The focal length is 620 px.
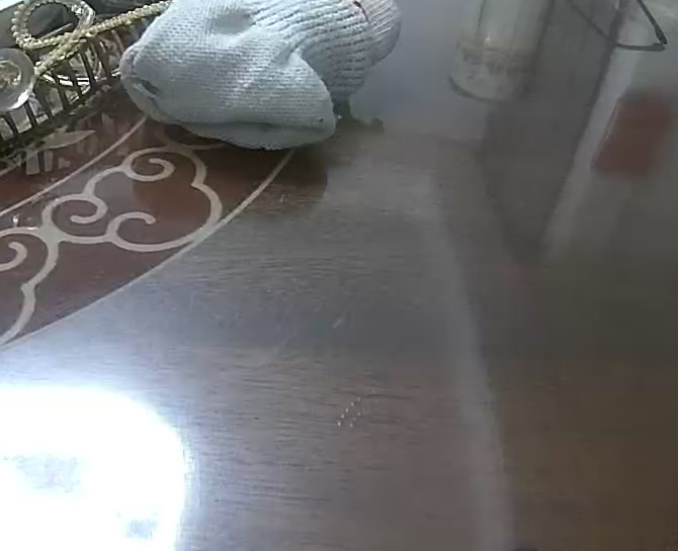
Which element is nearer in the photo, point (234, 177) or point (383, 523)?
point (383, 523)

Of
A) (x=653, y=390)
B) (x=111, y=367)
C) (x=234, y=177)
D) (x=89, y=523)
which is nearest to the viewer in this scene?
(x=89, y=523)

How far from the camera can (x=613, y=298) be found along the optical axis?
0.183 m

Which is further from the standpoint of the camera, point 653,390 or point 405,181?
point 405,181

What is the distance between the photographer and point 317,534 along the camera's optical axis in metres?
0.117

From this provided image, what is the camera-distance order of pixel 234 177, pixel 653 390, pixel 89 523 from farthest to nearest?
pixel 234 177 → pixel 653 390 → pixel 89 523

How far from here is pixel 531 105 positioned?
10.54 inches

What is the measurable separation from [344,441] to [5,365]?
8.3 centimetres

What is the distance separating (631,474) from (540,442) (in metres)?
0.027

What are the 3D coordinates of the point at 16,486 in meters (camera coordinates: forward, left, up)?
(0.113, 0.067, -0.043)

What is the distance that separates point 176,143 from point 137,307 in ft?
0.251

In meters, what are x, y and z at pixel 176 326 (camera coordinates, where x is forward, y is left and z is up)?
(0.150, 0.040, -0.012)

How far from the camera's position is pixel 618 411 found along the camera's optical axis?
15.2cm

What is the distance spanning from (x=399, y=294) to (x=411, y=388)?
1.21 inches

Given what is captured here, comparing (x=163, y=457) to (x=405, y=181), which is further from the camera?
(x=405, y=181)

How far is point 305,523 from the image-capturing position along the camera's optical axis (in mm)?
119

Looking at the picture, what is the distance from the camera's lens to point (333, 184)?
19.9 cm

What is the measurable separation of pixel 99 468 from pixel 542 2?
41.5cm

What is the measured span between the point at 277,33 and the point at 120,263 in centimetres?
8.9

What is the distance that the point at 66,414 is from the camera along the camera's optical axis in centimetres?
12.7

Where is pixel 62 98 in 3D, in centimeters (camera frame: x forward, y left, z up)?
(20.4, 9.6, 6.7)

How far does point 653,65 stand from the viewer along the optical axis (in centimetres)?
35.4

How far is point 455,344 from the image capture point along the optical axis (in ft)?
0.521
